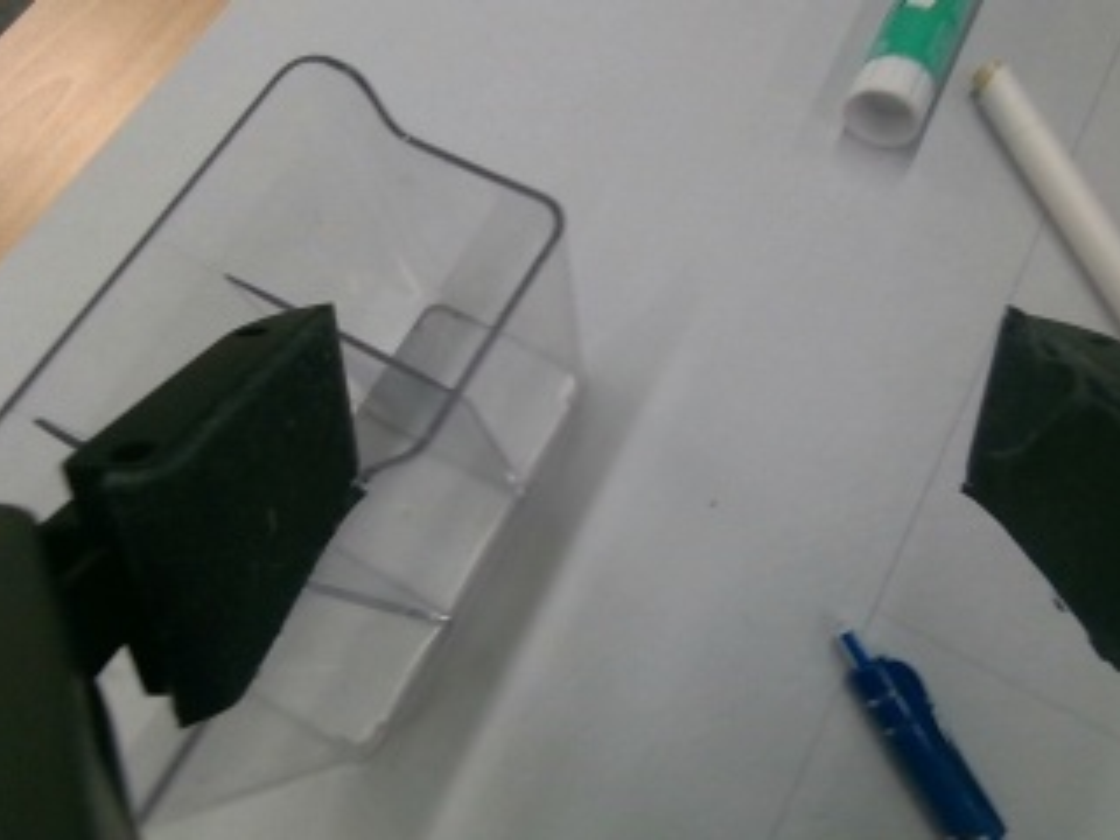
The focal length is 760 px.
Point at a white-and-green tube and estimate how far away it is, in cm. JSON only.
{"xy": [918, 43], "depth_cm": 23.3}
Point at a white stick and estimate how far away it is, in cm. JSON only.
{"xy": [1062, 190], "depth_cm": 23.4}
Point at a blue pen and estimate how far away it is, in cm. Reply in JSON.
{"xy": [887, 684], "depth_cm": 19.1}
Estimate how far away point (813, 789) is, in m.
0.190
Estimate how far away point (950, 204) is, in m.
0.243
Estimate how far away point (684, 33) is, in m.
0.270
